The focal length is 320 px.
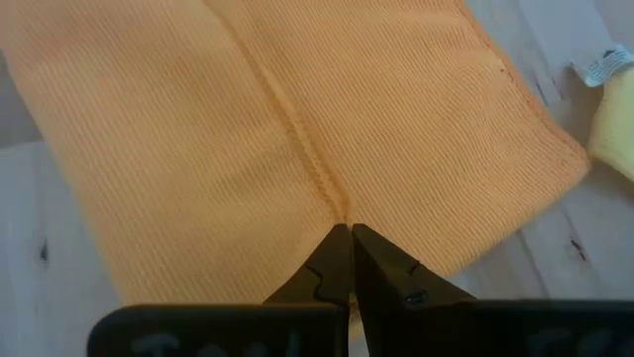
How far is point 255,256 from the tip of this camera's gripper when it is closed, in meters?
0.043

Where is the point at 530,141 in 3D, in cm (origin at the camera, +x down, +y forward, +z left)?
(-1.9, 15.4, -10.2)

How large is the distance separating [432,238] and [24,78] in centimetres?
18.8

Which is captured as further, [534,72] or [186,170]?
[534,72]

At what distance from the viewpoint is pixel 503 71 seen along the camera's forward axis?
0.534 feet

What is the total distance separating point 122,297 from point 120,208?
0.114 ft

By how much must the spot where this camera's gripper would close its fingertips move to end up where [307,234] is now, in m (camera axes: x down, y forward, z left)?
(0.004, 0.024, 0.015)

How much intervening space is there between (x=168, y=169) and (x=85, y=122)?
0.135 feet

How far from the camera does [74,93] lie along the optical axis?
138mm

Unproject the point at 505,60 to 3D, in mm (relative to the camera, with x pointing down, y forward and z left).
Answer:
(-61, 165, -97)

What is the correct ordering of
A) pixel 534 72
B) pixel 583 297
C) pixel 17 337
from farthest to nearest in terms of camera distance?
pixel 534 72 → pixel 583 297 → pixel 17 337

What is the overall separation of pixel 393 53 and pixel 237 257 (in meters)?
0.119

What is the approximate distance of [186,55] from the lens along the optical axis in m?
0.146

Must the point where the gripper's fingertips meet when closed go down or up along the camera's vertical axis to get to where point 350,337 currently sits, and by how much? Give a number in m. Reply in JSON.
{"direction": "down", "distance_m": 0.045}

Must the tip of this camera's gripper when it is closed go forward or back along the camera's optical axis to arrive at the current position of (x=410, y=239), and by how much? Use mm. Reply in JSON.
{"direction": "forward", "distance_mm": 27}

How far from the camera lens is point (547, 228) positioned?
149 millimetres

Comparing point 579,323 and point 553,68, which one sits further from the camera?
point 553,68

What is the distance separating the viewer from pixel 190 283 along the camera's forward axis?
0.413ft

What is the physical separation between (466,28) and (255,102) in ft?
0.377

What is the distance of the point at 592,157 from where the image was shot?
0.152 metres

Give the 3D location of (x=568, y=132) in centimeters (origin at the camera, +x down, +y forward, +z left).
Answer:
(-2.4, 16.1, -12.7)

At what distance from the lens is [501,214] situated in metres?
0.141

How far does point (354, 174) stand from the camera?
0.465ft

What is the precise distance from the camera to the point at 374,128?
0.485 ft

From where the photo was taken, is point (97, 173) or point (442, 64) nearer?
point (97, 173)

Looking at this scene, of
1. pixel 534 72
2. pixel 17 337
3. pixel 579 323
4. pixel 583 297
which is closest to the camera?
pixel 579 323

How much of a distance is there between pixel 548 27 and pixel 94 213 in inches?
9.52
